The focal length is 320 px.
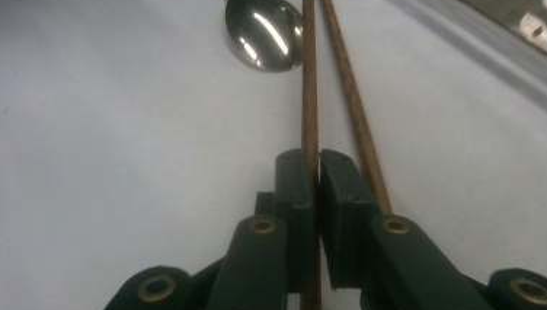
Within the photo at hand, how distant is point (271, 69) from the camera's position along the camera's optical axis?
0.15 meters

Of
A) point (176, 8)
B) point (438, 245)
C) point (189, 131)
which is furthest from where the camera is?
point (176, 8)

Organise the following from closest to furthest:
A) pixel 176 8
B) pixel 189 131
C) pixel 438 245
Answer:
pixel 438 245 < pixel 189 131 < pixel 176 8

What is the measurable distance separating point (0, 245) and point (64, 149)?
0.04m

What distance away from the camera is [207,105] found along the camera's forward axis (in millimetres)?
140

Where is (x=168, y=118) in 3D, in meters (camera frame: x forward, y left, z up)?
(0.138, 0.046, 0.016)

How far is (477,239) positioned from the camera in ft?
0.36

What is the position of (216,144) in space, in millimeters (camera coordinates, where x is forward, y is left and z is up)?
(132, 24, 4)

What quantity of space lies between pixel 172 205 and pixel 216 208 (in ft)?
0.06

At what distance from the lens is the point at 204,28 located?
6.33 inches

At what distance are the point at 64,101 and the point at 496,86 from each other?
195 millimetres

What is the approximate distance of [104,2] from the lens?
0.17m

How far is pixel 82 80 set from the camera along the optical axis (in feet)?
0.49

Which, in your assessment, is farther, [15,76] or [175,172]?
[15,76]

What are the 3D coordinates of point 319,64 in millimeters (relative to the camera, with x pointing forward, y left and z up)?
(148, -22, 42)

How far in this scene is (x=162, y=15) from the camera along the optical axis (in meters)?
0.17

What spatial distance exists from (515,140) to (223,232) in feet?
0.41

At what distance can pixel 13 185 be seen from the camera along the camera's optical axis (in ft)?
0.42

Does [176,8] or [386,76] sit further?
[176,8]

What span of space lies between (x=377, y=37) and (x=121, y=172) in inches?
5.20

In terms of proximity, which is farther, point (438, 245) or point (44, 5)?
point (44, 5)

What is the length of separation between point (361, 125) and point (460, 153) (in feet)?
0.14

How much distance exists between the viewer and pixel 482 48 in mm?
148
